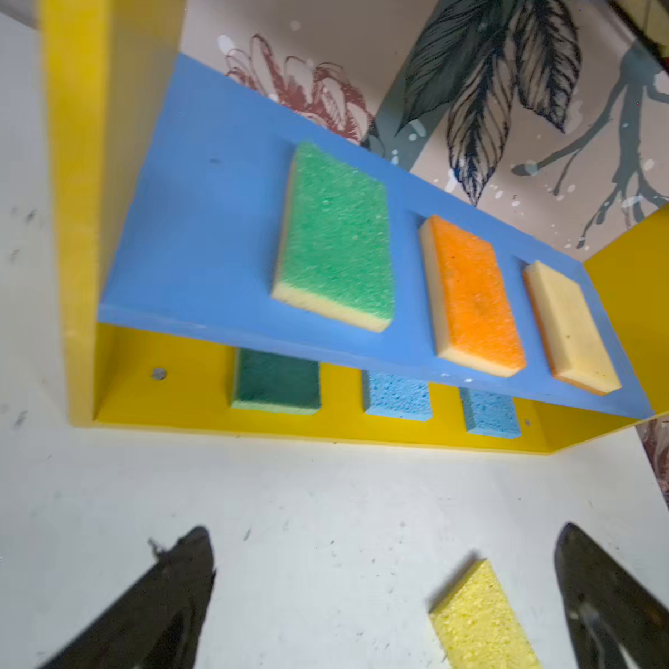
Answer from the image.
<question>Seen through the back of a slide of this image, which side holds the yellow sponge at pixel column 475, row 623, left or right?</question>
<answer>left</answer>
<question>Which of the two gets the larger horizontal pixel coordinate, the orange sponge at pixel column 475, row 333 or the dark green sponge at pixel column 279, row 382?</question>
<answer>the orange sponge</answer>
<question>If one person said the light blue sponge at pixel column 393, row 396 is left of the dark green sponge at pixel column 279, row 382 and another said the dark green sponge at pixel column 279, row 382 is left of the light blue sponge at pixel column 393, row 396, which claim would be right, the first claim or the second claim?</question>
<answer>the second claim</answer>
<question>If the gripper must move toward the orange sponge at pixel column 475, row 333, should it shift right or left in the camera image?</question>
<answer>right</answer>
